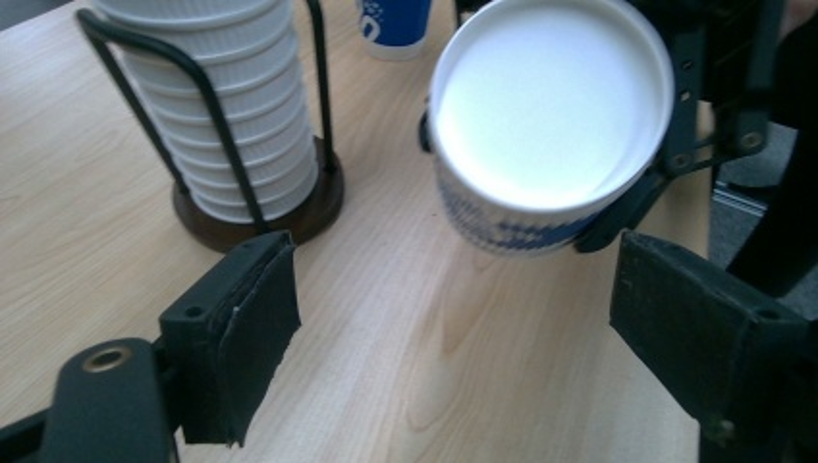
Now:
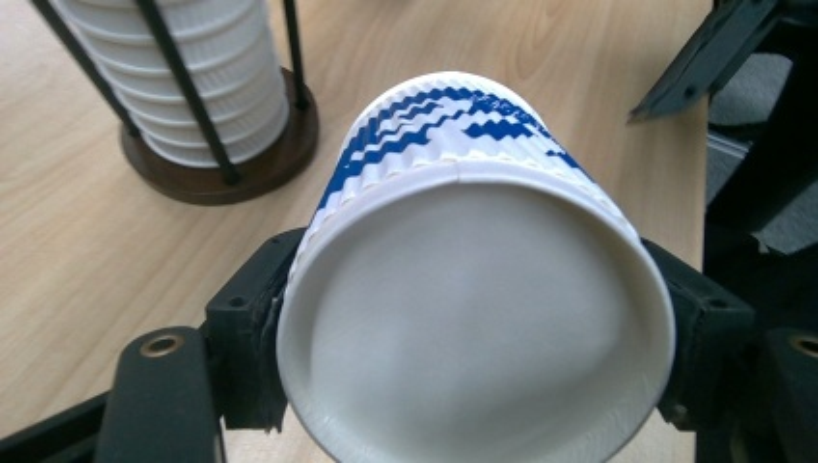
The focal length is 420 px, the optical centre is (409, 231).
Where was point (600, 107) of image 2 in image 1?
hidden
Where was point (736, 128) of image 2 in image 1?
[761, 190]
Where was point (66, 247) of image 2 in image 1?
[118, 289]
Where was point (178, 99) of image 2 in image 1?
[225, 166]
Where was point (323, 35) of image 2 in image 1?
[352, 107]
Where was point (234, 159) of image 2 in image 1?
[267, 216]
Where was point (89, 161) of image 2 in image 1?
[144, 213]
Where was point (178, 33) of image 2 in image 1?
[231, 116]
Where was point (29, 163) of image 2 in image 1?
[95, 214]
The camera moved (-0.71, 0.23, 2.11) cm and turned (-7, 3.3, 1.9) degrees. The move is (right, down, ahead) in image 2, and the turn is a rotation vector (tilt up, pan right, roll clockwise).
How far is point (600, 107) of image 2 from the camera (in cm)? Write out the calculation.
Same point in image 1: hidden, so can't triangulate
Depth by eye ≈ 29.2 cm
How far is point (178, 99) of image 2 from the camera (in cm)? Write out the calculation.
Same point in image 1: (225, 166)
Lens distortion: small
Corrected for the turn = (225, 166) rotated by (7, -3.3, -1.9) degrees = (187, 117)
Shift in y = 117 - 99 = 18 px
Pixels from centre = 117 - 231 = -114 px
Depth = (focal length * move down - pixels from centre * move ahead) / shift = (420 * 0.23 - (-114) * 2.11) / 18 = (96.6 - (-240.54)) / 18 = 337.14 / 18 = 18.7 cm
